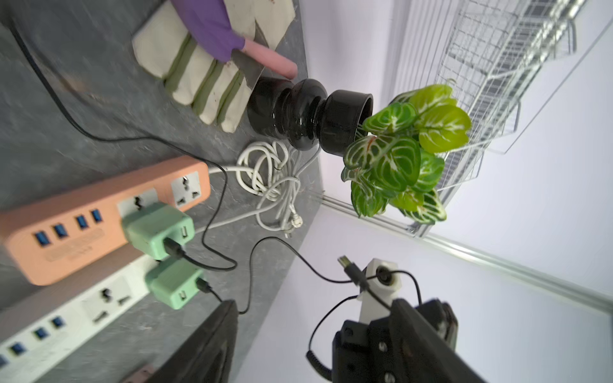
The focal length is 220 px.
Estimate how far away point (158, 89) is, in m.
0.220
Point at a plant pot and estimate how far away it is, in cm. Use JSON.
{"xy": [292, 112], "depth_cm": 30.9}
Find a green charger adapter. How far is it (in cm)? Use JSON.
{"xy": [158, 222], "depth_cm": 19.5}
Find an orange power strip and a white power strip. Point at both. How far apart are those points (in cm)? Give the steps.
Orange power strip: pixel (58, 233), depth ≈ 16.0 cm
White power strip: pixel (71, 299), depth ≈ 17.8 cm
Difference in the image plane ≈ 5.6 cm
Depth difference = 17.8 − 16.0 = 1.8 cm
Distance = √(difference in the image plane² + depth difference²) = √(5.6² + 1.8²) = 5.9 cm
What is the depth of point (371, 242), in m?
0.824
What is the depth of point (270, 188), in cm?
42.0
